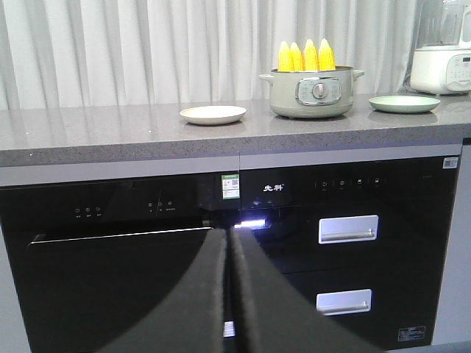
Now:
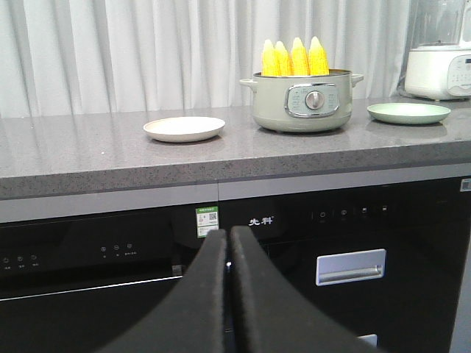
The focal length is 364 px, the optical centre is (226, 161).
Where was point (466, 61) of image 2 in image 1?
[464, 59]
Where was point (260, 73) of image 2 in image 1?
[276, 69]
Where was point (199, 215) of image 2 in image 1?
[224, 180]
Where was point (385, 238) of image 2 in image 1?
[378, 206]
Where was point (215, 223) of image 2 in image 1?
[236, 188]
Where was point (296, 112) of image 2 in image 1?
[305, 100]
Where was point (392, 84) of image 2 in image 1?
[399, 81]
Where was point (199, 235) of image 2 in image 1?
[224, 197]
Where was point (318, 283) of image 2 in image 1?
[320, 242]
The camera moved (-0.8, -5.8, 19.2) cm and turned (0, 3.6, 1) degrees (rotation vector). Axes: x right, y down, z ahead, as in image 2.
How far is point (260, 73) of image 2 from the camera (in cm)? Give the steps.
Match in image 1: (276, 69)
Lens distortion: small
Corrected for the turn = (276, 69) rotated by (0, -3.6, -1) degrees = (251, 69)
Parallax in x = 251 − 260 = -9 px, too small to triangulate
Estimated depth ≈ 95.9 cm
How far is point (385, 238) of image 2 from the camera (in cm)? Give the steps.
Match in image 1: (378, 206)
Lens distortion: small
Corrected for the turn = (378, 206) rotated by (0, -3.6, -1) degrees = (353, 203)
Parallax in y = 203 − 238 = -35 px
Pixels from centre = 203 − 161 = 42 px
Depth = (focal length × move down − pixels from centre × move ahead) ÷ parallax = (364 × (-5.8) − 42 × 19.2) ÷ (-35) = (-2111.2 − 806.4) ÷ (-35) = -2917.6 ÷ (-35) = 83.4 cm
